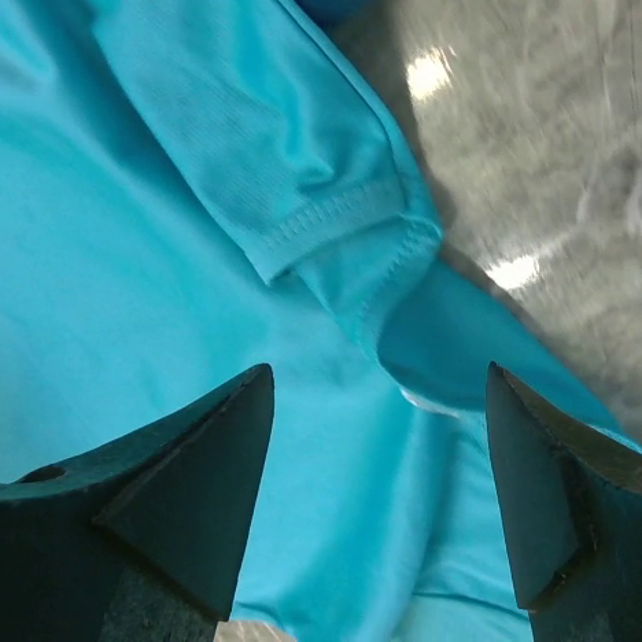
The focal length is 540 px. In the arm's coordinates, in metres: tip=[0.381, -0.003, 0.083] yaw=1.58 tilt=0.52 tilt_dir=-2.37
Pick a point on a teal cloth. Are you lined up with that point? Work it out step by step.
Teal cloth: at (131, 151)
Going straight down, the gripper lands at: (444, 285)
Error right in the picture ≈ -0.139 m
Error up in the picture ≈ 0.038 m
Picture right, in the arm's axes = (cos(yaw), sin(yaw)) = (cos(1.58), sin(1.58)) = (-0.009, 1.000)
Picture up, in the arm's axes = (-sin(yaw), cos(yaw)) = (-1.000, -0.009)
Move = error right × picture right + error up × picture up = -0.139 × (-0.009, 1.000) + 0.038 × (-1.000, -0.009) = (-0.037, -0.139) m
Target = tip + move = (0.381, -0.003) + (-0.037, -0.139) = (0.344, -0.142) m
Distance to move = √((-0.037)² + (-0.139)²) = 0.144 m
Lined up (within 0.02 m)? 0.144 ≥ 0.02, so no
